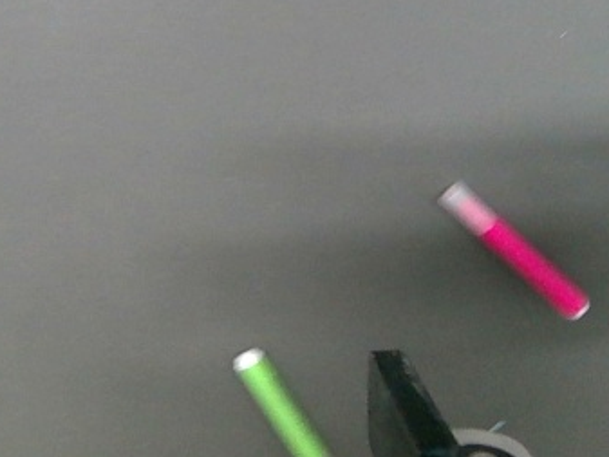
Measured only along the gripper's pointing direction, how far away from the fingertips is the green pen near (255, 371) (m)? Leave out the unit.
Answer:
0.31
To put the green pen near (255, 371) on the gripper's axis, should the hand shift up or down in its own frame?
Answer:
down
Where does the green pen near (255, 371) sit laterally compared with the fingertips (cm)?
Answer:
4 right
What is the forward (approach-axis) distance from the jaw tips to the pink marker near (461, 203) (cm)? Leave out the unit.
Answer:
30
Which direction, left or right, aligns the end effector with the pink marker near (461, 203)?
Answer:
right
